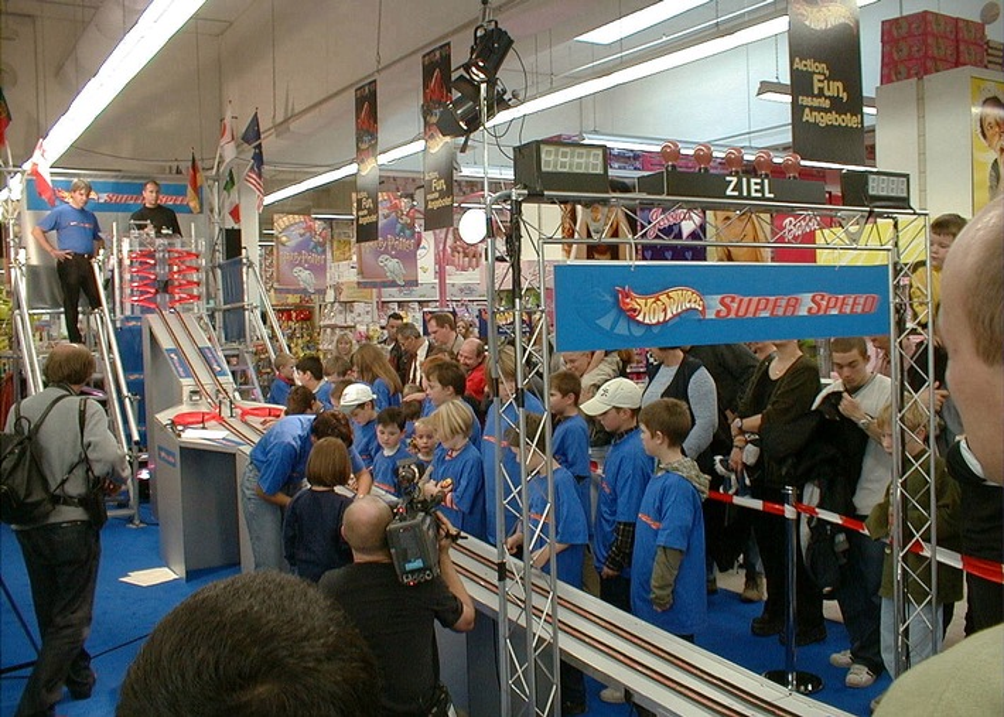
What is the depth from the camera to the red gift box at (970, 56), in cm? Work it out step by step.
Opposite edges: (957, 55), (986, 55)
Actual size across the line of sight ≈ 24.7 cm
Size in the image = 986 - 957 = 29 px
Focal length ≈ 920 px
Distance = focal length × actual size / size in the image = 920 × 24.7 / 29 = 783.6 cm
